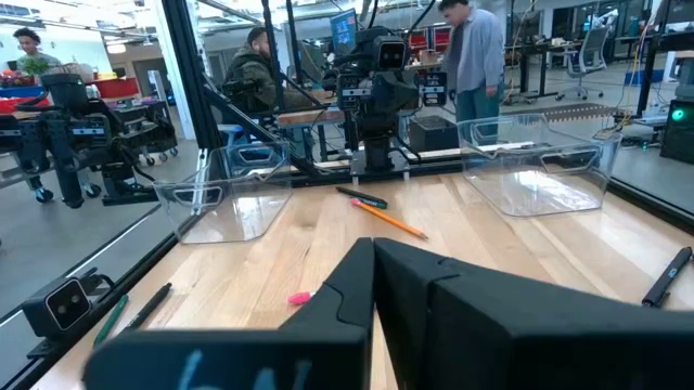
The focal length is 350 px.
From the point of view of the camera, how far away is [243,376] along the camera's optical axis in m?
0.035

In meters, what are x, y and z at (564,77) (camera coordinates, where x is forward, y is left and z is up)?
(4.617, -2.892, 1.558)

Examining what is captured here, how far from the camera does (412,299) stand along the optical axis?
0.070 m

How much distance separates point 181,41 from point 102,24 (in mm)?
4554

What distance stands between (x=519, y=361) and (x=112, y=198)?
0.956 metres

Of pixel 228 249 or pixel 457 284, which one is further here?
pixel 228 249

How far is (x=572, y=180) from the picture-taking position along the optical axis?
50.2cm

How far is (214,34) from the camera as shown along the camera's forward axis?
13.007ft

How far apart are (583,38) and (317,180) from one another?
4.391 metres

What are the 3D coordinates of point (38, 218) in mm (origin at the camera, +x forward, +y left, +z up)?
(3237, 2879, -222)

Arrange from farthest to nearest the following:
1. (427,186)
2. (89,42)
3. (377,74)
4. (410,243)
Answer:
(89,42), (427,186), (377,74), (410,243)

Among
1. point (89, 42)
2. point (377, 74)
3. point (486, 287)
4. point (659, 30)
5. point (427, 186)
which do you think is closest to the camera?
point (486, 287)

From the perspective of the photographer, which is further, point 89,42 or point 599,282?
point 89,42

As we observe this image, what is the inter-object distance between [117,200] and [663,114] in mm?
4930

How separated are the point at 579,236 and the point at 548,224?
0.150 ft

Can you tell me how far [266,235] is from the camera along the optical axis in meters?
0.569

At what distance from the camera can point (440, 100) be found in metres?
0.628

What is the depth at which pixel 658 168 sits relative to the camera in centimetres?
300.5

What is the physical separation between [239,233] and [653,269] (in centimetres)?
53.1

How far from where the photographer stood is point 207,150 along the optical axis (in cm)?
74.9

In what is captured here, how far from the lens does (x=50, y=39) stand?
146.70 inches

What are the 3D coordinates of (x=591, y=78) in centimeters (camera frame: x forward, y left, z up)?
(452.2, -319.0, 151.4)
